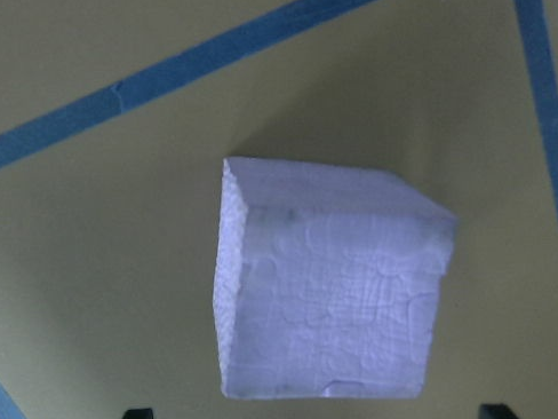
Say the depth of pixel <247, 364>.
0.14 m.
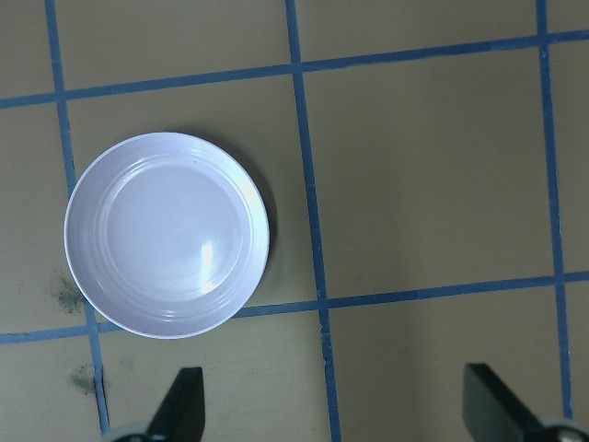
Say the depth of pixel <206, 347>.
0.44 m.
